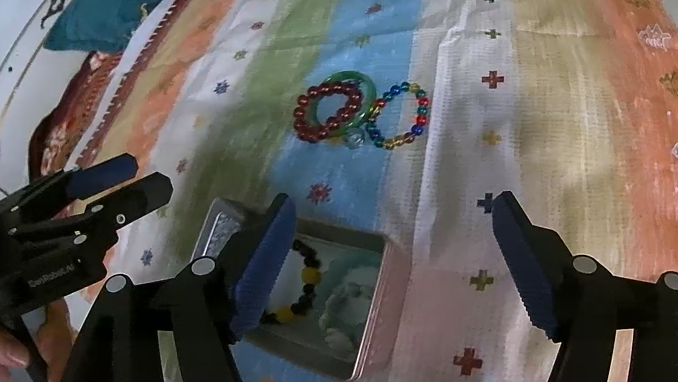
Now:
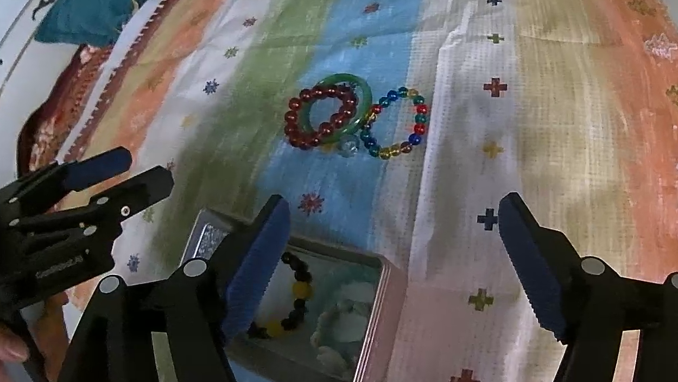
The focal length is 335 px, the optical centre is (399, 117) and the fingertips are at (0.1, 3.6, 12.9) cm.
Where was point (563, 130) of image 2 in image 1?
[559, 117]
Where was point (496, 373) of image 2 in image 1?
[498, 351]
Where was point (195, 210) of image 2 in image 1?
[208, 202]
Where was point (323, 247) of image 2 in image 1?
[331, 233]
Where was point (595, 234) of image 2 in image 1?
[592, 217]
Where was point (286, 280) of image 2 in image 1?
[296, 267]
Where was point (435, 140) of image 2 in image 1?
[436, 131]
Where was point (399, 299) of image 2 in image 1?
[403, 282]
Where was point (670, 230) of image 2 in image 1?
[667, 212]
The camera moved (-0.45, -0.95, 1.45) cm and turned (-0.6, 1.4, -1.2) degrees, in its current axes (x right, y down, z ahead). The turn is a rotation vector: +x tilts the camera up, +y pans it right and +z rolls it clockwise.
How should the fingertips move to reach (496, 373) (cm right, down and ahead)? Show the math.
Match in image 1: (498, 351)
Lens distortion: too large to triangulate
Estimated depth: about 15.9 cm
Right of the camera: about 6.1 cm
Down from the camera: about 16.2 cm
Offset = (right, down, depth) - fingertips = (6.1, 16.2, 15.9) - (0.1, 3.6, 12.9) = (6.0, 12.6, 3.0) cm
Between the fingers? no
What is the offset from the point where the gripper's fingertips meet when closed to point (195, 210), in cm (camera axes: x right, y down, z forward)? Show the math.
Match in image 1: (208, 202)
Lens distortion: too large to triangulate
Estimated depth: about 27.1 cm
Right of the camera: about -19.7 cm
Down from the camera: about 8.9 cm
Offset = (right, down, depth) - fingertips = (-19.7, 8.9, 27.1) - (0.1, 3.6, 12.9) = (-19.8, 5.3, 14.2) cm
Between the fingers? no
